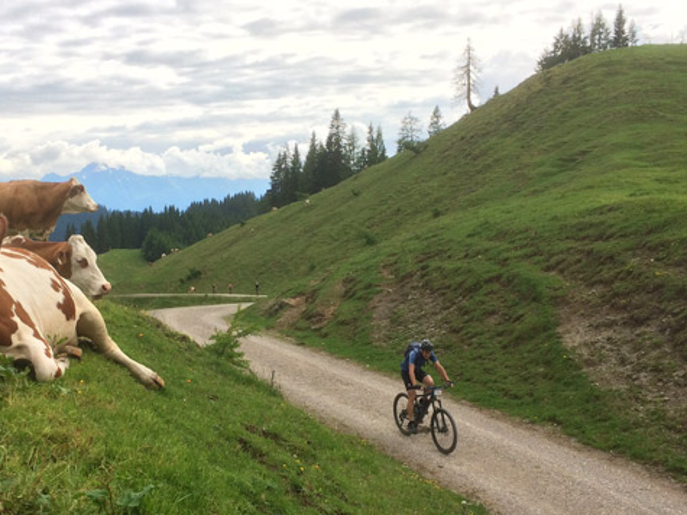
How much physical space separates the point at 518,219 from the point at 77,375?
3292 centimetres

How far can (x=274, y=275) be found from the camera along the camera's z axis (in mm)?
58298

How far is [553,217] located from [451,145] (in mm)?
38400

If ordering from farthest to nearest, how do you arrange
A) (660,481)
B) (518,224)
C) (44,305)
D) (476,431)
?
1. (518,224)
2. (476,431)
3. (660,481)
4. (44,305)

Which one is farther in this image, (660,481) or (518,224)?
(518,224)

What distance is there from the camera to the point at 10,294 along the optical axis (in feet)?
23.4

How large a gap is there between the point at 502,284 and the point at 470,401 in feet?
28.9

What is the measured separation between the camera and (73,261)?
12.9 m

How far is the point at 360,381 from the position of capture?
968 inches

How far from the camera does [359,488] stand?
36.9ft

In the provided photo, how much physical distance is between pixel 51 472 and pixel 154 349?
11.0 meters

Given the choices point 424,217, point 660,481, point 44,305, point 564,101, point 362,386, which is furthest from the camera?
point 564,101

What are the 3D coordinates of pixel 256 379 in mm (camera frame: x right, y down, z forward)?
(-2653, 3719, 18865)

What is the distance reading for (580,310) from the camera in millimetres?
24998

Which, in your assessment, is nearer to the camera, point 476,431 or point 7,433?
point 7,433

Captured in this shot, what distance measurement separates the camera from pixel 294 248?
6250cm

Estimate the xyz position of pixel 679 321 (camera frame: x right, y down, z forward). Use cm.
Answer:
(1092, 211, 2161)

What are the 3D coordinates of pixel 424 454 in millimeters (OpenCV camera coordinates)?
(2057, 5086, 16377)

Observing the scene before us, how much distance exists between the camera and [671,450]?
16.6m

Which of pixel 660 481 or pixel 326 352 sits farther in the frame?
pixel 326 352

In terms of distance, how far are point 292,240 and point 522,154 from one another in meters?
23.8

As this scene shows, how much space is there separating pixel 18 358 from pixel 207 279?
60.0m

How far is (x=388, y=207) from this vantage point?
60.8 m
